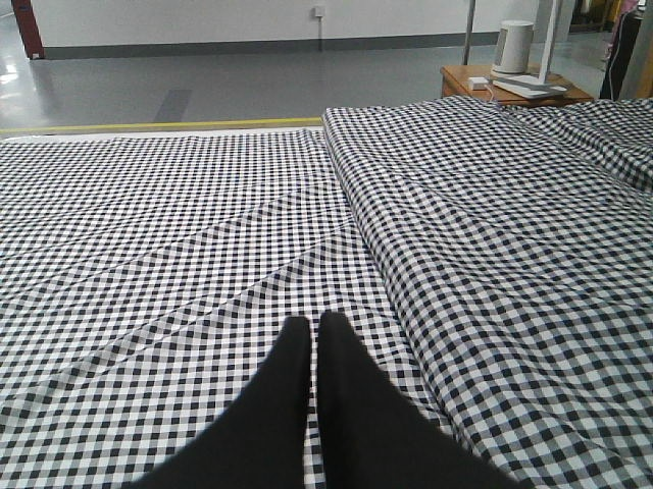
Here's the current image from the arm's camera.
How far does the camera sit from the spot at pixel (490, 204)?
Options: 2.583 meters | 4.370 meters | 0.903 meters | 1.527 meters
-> 0.903 meters
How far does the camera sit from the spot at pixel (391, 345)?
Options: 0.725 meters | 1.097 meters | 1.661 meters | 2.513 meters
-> 0.725 meters
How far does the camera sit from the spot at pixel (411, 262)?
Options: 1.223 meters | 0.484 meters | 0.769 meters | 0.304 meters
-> 0.769 meters
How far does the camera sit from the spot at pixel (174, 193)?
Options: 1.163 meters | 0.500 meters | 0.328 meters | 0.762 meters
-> 1.163 meters
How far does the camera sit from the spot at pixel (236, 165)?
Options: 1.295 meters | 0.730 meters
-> 1.295 meters
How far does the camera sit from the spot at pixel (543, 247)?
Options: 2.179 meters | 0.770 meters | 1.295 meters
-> 0.770 meters
